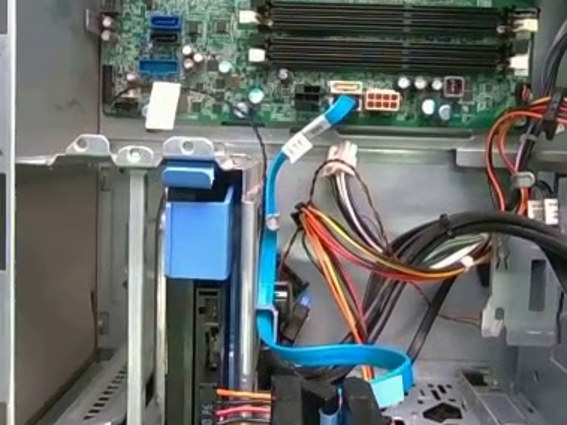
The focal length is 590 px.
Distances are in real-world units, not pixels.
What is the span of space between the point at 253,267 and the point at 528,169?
18.3 cm

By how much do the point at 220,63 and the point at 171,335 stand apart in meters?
0.170

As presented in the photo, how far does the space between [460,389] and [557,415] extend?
0.198ft

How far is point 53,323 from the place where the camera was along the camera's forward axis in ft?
0.921

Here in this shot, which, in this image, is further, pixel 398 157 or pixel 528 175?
pixel 398 157

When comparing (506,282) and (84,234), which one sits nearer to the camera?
(506,282)

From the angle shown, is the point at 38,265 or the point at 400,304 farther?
the point at 400,304

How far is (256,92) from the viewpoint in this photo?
325 mm

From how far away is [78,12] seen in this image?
0.299 m

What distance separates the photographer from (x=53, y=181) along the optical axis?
0.280m

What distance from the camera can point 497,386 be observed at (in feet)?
1.156

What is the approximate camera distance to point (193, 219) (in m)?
0.199

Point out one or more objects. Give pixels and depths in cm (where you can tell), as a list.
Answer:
- blue cable [271,189]
- disk [210,256]: 20.1 cm

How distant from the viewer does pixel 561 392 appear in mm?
290

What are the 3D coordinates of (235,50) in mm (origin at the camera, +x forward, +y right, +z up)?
(328, -27, 91)

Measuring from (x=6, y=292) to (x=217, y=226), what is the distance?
0.235 feet

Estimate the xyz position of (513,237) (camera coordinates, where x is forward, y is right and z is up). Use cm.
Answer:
(27.3, 10.6, -1.1)

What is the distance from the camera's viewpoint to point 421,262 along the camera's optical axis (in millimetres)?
301
